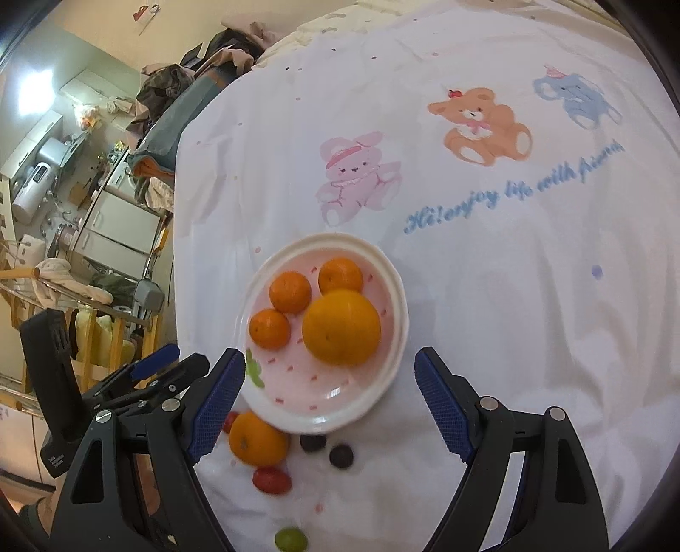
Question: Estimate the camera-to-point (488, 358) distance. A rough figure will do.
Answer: 0.16 m

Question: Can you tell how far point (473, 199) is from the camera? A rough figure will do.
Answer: 0.20 m

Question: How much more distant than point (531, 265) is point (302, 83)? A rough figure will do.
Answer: 0.26 m

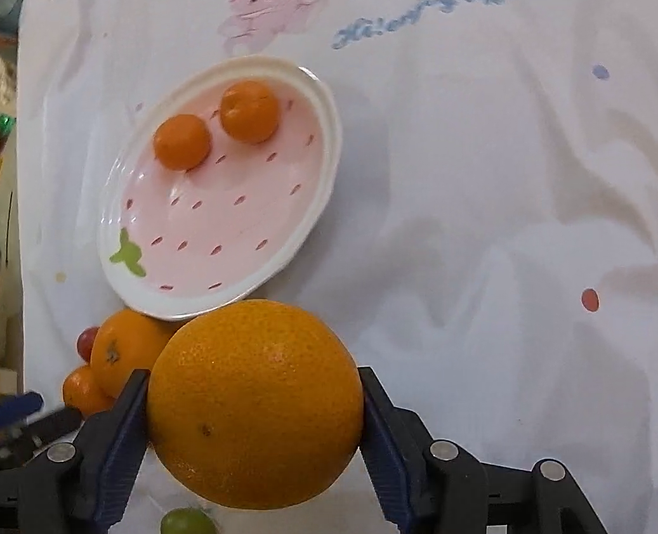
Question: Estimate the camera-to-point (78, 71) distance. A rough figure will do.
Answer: 0.37 m

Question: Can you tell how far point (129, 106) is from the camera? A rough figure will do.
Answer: 0.32 m

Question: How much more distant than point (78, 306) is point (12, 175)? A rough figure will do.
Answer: 1.31 m

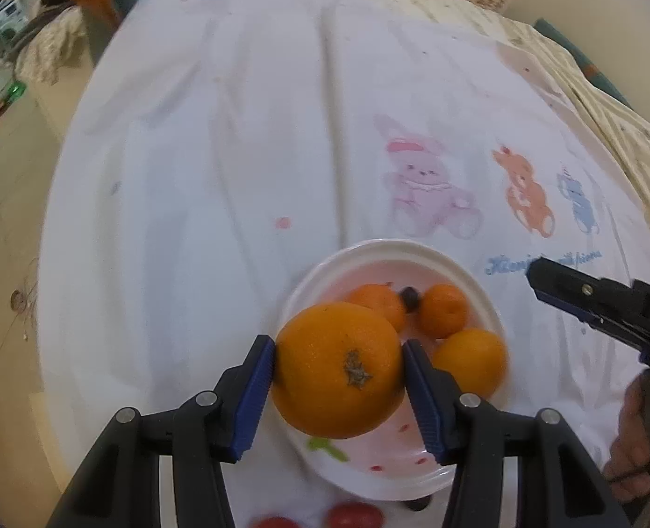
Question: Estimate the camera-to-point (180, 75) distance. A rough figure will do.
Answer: 0.22 m

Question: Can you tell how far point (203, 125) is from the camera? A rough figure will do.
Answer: 0.23 m

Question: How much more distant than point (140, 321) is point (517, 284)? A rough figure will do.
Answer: 0.10 m

